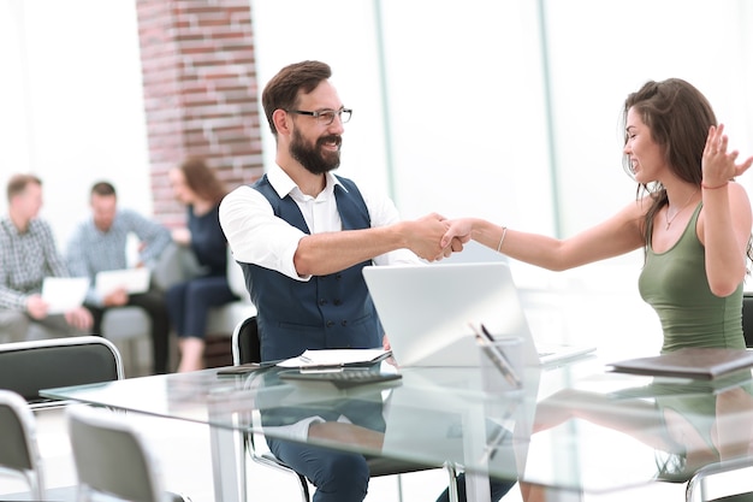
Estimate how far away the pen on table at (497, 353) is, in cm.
208.0
